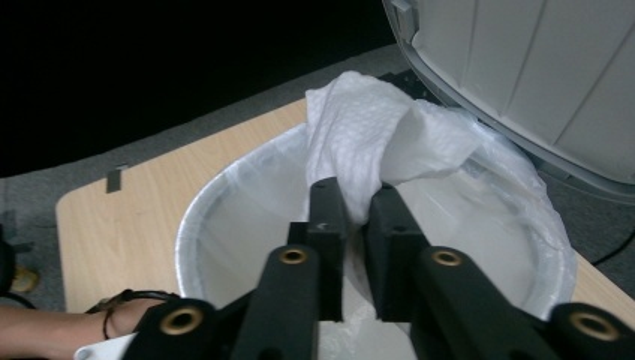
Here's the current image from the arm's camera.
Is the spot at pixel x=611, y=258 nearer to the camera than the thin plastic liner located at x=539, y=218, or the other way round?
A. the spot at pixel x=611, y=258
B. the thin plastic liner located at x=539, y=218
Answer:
B
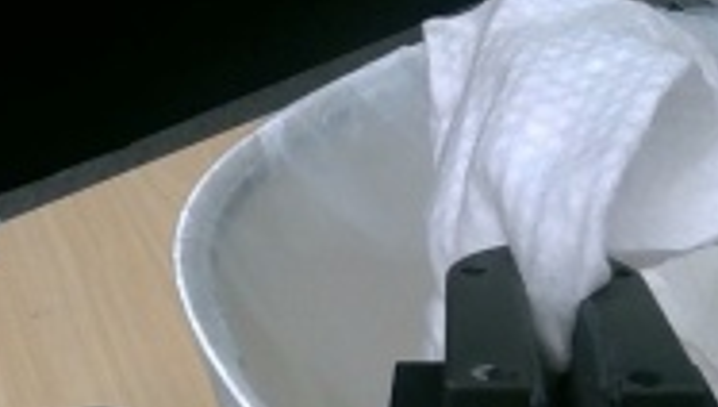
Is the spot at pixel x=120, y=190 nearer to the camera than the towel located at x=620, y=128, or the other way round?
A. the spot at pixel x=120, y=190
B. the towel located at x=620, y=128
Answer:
B
